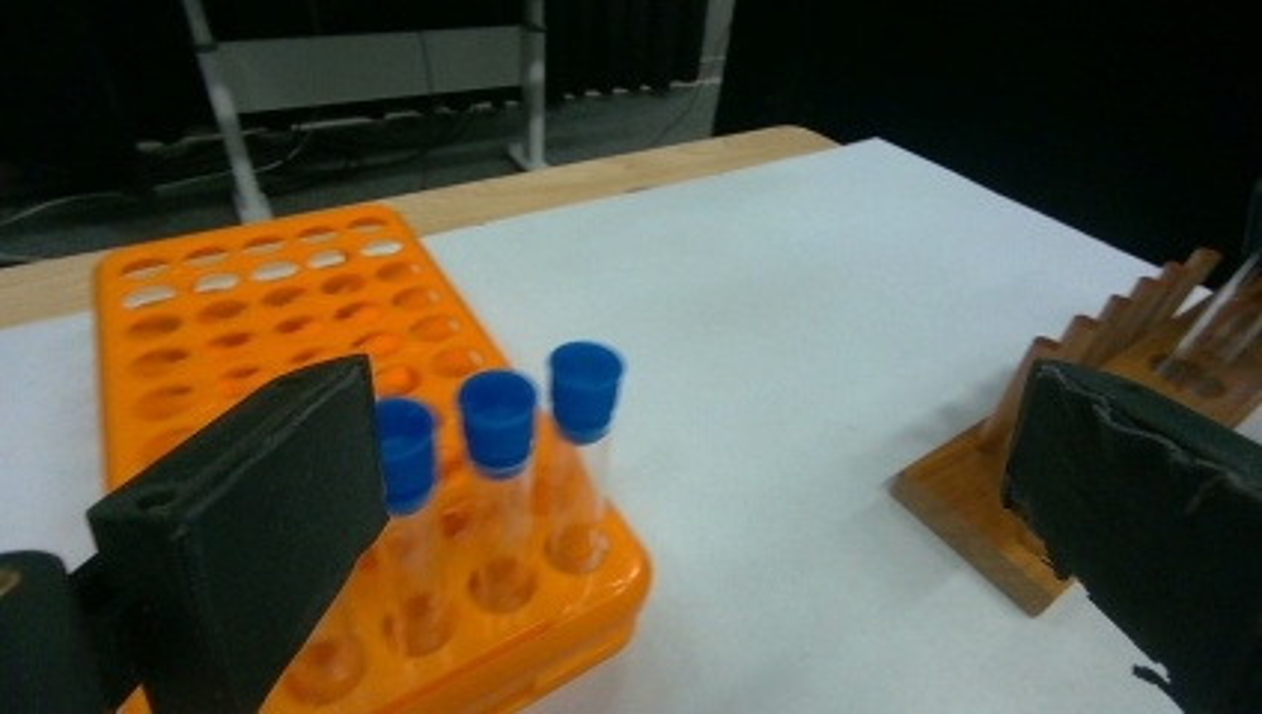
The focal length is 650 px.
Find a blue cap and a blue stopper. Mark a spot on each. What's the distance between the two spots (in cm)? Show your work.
Blue cap: at (584, 364), depth ≈ 14.1 cm
Blue stopper: at (406, 417), depth ≈ 12.2 cm
Difference across the image ≈ 3.4 cm
Depth difference = 14.1 - 12.2 = 1.9 cm
Straight-line distance = sqrt(difference across the image^2 + depth difference^2) = sqrt(3.4^2 + 1.9^2) = 3.9 cm
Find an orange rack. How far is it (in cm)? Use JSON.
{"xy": [239, 304], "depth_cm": 25.3}
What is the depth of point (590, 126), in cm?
221.6
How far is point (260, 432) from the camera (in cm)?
6.6
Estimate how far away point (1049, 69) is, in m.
0.88
